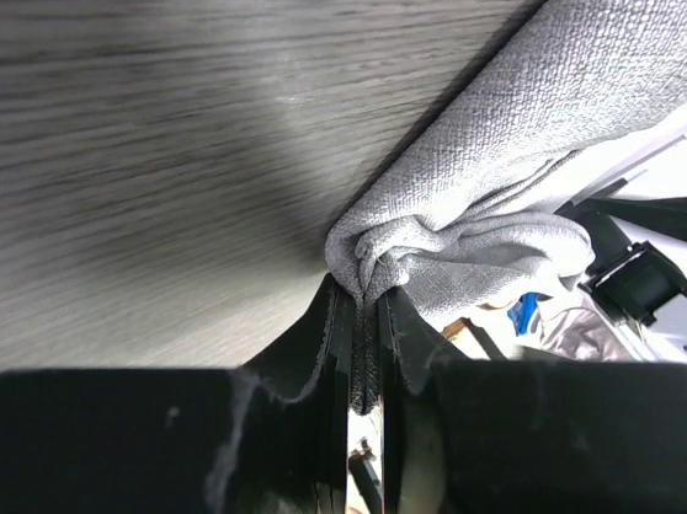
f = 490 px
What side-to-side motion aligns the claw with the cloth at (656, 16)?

Right: 5.2 centimetres.

